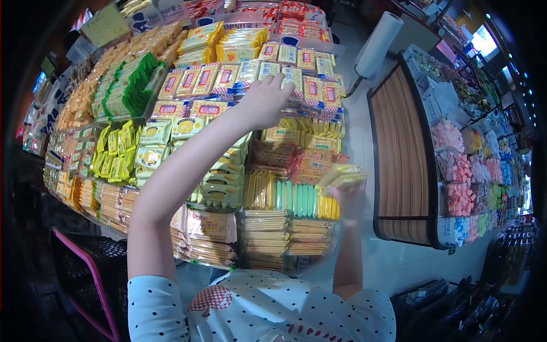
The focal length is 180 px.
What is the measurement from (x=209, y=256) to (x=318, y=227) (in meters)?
0.327

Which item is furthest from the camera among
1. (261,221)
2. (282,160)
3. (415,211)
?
(415,211)

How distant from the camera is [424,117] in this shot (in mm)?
865

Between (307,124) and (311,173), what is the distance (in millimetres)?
153

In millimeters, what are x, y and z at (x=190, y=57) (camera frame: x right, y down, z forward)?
(-289, -397, 427)

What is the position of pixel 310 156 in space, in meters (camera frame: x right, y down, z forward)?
(0.098, -0.062, 0.516)

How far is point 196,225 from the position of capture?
40.1cm

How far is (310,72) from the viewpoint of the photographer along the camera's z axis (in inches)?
18.98

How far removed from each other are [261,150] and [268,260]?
1.088 ft

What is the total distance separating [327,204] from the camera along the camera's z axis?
1.715 ft

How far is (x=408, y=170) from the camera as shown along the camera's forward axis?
1.044 m

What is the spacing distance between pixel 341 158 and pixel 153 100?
60.4cm

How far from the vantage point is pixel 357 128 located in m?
1.588

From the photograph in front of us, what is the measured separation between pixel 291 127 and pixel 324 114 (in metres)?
0.121

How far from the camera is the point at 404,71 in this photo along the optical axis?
3.382ft

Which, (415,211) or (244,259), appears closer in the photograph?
(244,259)

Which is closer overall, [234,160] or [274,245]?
[234,160]

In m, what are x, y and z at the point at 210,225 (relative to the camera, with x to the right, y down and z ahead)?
(-0.165, 0.116, 0.400)

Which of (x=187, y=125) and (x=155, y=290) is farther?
(x=187, y=125)

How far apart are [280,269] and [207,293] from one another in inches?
12.88

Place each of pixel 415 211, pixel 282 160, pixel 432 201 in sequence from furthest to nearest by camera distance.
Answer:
pixel 415 211, pixel 432 201, pixel 282 160

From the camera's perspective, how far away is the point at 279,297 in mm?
234

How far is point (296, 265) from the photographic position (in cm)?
54.7
